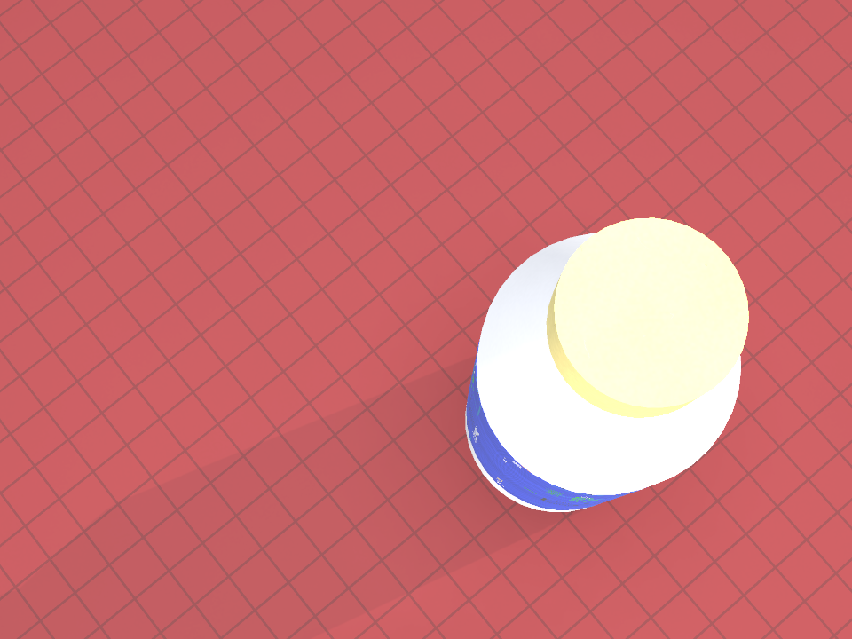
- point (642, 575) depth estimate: 32 centimeters
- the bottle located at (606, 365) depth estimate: 18 centimeters
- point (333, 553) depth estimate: 32 centimeters
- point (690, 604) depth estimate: 31 centimeters
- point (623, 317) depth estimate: 18 centimeters
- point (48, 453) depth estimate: 32 centimeters
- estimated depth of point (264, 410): 32 centimeters
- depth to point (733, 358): 18 centimeters
